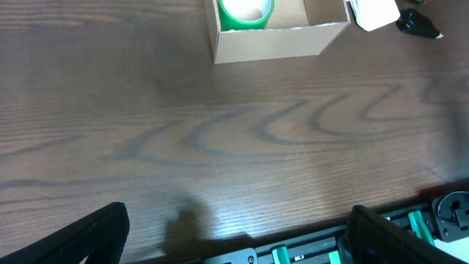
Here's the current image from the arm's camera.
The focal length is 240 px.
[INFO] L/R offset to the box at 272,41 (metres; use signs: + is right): 0.053
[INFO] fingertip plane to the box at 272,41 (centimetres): 29.7
